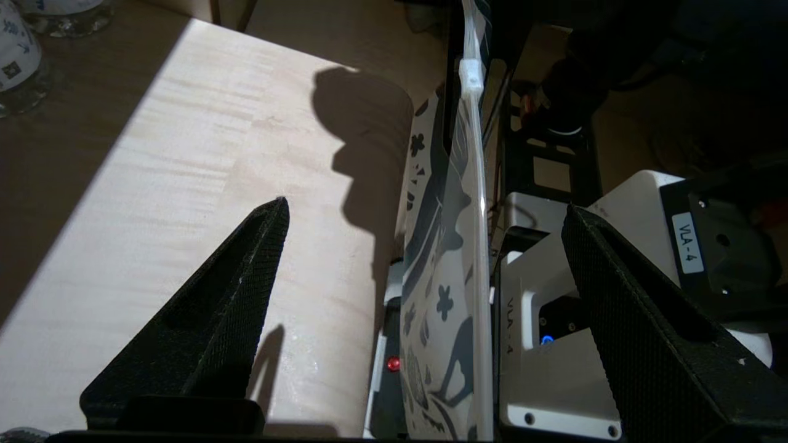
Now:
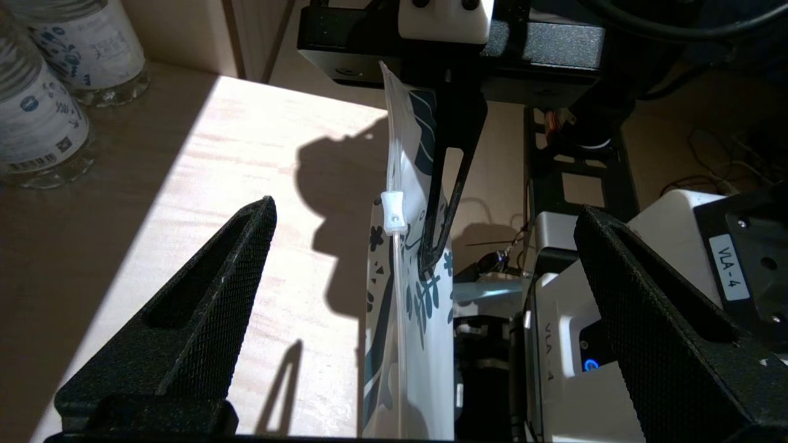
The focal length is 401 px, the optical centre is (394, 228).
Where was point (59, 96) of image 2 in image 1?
[7, 13]
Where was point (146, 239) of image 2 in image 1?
[105, 182]
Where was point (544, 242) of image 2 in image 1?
[512, 222]
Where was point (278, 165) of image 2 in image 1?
[253, 117]
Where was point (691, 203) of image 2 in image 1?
[657, 183]
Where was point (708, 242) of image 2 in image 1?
[670, 219]
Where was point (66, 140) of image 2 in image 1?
[14, 65]
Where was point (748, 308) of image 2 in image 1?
[702, 281]
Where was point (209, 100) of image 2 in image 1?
[179, 43]
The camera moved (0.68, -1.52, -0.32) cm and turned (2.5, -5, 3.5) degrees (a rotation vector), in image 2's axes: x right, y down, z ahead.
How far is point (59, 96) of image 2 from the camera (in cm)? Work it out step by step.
Same point in image 1: (7, 13)
Lens distortion: small
Corrected for the turn = (7, 13) rotated by (-2.5, 5, -3.5) degrees = (66, 71)
Shift in y = 71 - 96 = -25 px
Pixels from centre = 71 - 228 = -157 px
Depth = (focal length * move down - pixels from centre * move ahead) / shift = (401 * (-1.52) - (-157) * (-0.32)) / (-25) = (-609.52 - 50.24) / (-25) = -659.76 / (-25) = 26.4 cm
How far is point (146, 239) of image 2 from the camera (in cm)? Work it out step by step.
Same point in image 1: (105, 182)
Lens distortion: small
Corrected for the turn = (105, 182) rotated by (-2.5, 5, -3.5) degrees = (154, 217)
Shift in y = 217 - 239 = -22 px
Pixels from centre = 217 - 228 = -11 px
Depth = (focal length * move down - pixels from centre * move ahead) / shift = (401 * (-1.52) - (-11) * (-0.32)) / (-22) = (-609.52 - 3.52) / (-22) = -613.04 / (-22) = 27.9 cm
